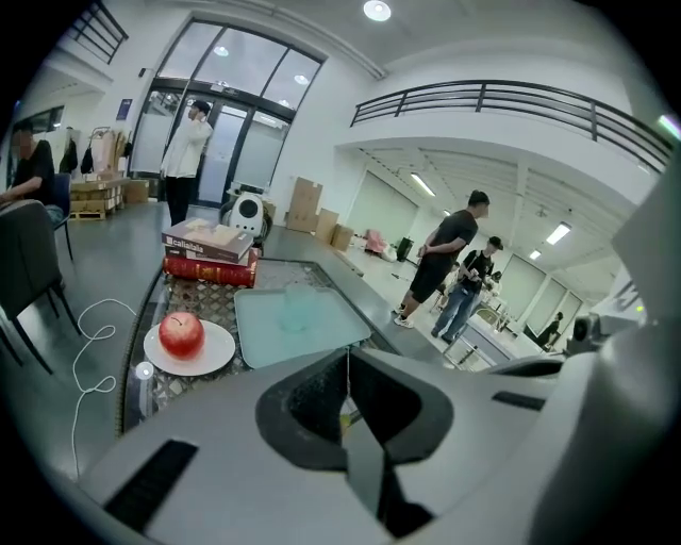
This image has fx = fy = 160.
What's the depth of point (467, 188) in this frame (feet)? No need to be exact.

about 10 feet

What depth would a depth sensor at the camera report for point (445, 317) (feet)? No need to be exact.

about 8 feet

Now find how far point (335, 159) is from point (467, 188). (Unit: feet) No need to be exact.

about 11 feet

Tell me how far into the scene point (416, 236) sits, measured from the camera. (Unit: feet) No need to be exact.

about 20 feet

